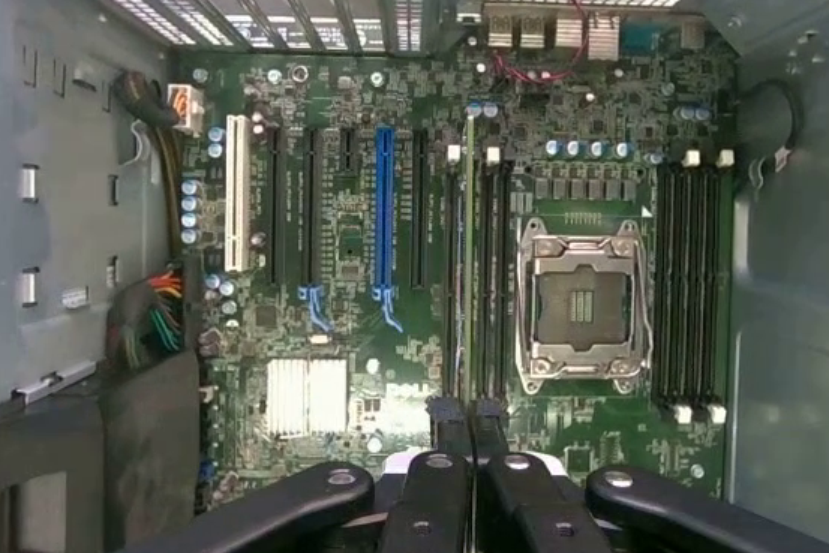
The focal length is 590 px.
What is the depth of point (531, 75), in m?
0.34
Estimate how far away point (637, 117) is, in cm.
34.7
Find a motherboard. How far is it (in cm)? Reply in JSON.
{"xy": [414, 231], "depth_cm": 34.0}
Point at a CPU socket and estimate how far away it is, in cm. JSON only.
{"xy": [583, 328], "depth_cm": 34.5}
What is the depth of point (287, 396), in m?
0.33
